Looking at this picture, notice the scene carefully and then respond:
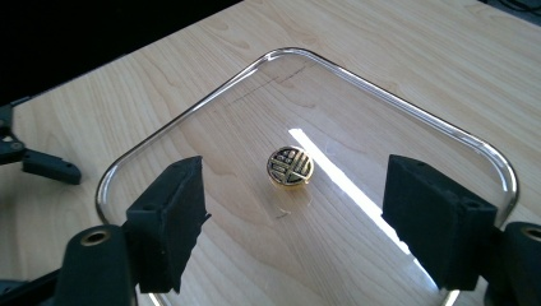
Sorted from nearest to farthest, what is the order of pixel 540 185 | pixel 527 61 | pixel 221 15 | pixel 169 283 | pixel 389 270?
pixel 169 283
pixel 389 270
pixel 540 185
pixel 527 61
pixel 221 15

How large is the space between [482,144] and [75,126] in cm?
37.0

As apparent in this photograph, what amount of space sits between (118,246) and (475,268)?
0.085 metres

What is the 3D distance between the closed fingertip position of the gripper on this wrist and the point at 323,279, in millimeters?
103

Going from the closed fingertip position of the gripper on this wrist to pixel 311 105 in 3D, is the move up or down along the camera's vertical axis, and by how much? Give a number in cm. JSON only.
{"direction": "up", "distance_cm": 5.1}

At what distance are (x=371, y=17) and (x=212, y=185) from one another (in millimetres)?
267

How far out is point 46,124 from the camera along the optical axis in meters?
0.285

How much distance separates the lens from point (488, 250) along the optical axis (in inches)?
2.57

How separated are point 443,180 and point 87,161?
27.8 cm

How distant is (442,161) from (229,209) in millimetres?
169

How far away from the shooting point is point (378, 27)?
0.311 meters

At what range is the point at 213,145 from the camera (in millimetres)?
246

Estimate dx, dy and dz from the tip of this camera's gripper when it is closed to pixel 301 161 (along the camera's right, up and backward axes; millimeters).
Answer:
(13, 1, -83)

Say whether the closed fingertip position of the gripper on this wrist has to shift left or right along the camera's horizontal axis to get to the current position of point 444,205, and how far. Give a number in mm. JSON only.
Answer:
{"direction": "right", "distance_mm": 36}

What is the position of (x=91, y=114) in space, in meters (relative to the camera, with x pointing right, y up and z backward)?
(-0.185, 0.040, -0.286)

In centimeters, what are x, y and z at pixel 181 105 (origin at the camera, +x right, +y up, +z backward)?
(-8.9, 4.8, -27.8)

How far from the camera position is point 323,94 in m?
0.264

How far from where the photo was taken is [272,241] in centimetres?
19.5

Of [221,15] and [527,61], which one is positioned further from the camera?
[221,15]

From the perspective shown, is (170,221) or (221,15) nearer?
(170,221)

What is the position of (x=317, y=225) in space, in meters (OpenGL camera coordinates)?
(0.034, -0.052, -0.198)

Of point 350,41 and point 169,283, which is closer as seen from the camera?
point 169,283

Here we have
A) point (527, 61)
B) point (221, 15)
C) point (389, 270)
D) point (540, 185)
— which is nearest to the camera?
point (389, 270)

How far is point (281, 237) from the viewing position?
7.71 inches

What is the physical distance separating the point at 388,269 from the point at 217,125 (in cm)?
18.0

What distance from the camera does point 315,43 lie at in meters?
0.307

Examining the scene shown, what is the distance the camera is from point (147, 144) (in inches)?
10.05
